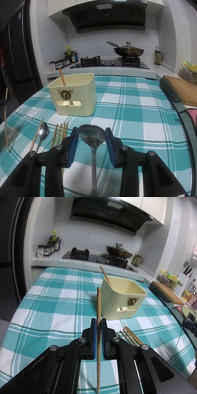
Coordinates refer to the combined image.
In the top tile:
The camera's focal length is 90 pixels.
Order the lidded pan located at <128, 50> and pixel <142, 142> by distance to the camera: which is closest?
Of the lidded pan located at <128, 50> and pixel <142, 142>, the camera is closer to pixel <142, 142>.
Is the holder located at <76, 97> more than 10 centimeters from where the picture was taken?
Yes
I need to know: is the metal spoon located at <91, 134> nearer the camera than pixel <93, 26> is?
Yes
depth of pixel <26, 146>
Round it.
The photo places pixel <26, 146> at a depth of 21 centimeters.
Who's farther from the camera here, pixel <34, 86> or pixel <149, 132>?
Of pixel <34, 86> and pixel <149, 132>, the one sitting further away is pixel <34, 86>.
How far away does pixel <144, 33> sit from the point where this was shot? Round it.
Along the camera's viewing axis, pixel <144, 33> is 85 centimeters out.
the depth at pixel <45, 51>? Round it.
The estimated depth of pixel <45, 51> from the camera is 79 centimeters.
